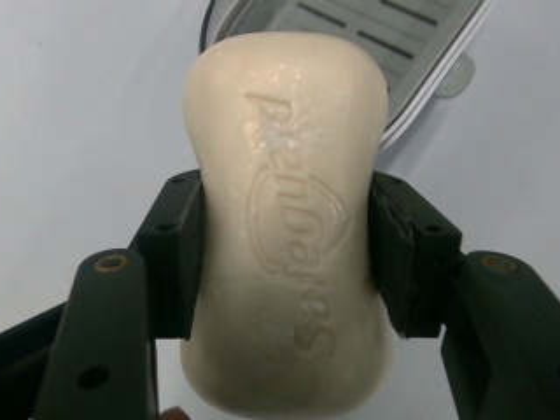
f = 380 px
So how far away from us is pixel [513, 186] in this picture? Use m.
0.194 m
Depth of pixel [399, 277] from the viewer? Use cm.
8.4 cm
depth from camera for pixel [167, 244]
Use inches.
3.0 in
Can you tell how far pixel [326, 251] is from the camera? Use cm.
8.9 cm
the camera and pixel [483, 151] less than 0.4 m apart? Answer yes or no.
Yes
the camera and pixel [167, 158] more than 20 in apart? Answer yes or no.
No
